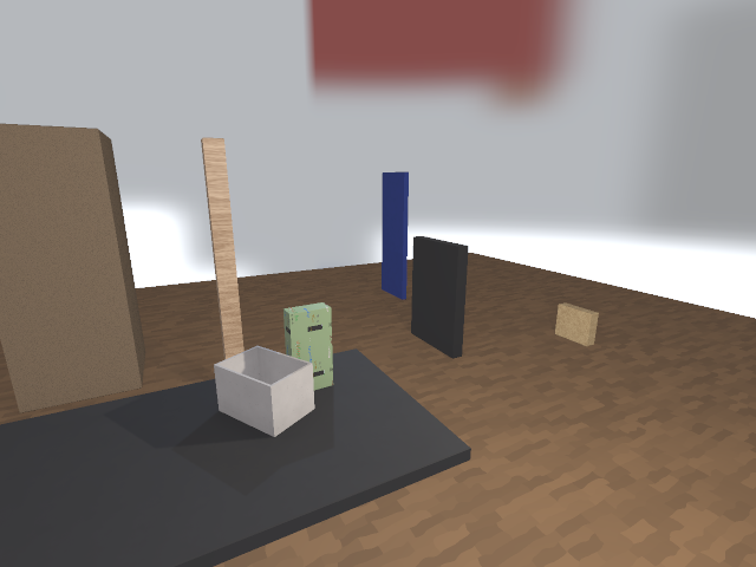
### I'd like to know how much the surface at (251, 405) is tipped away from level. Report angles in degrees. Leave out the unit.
90

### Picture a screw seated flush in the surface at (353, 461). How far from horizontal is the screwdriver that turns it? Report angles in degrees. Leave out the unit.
90

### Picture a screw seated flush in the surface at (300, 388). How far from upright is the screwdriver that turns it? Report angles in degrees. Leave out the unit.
90

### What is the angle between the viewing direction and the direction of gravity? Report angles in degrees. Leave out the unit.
75

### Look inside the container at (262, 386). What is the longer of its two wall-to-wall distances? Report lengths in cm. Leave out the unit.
16

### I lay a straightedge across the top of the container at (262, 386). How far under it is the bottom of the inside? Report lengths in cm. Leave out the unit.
11

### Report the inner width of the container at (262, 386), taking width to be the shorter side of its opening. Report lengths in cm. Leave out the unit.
11

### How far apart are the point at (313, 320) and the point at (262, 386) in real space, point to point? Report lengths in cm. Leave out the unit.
20

